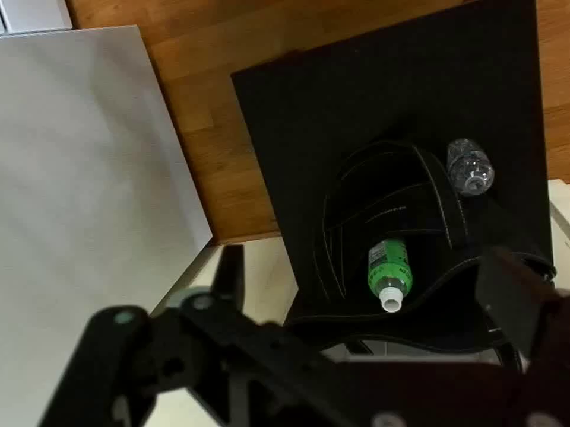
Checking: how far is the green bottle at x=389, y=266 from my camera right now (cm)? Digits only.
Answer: 65.0
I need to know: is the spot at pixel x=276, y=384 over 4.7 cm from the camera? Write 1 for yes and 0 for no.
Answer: 1
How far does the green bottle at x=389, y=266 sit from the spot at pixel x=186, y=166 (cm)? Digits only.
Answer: 94.9
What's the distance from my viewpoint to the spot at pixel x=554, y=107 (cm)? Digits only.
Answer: 116.6
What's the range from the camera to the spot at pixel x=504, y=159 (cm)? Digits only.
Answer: 83.6
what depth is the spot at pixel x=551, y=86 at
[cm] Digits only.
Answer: 114.6
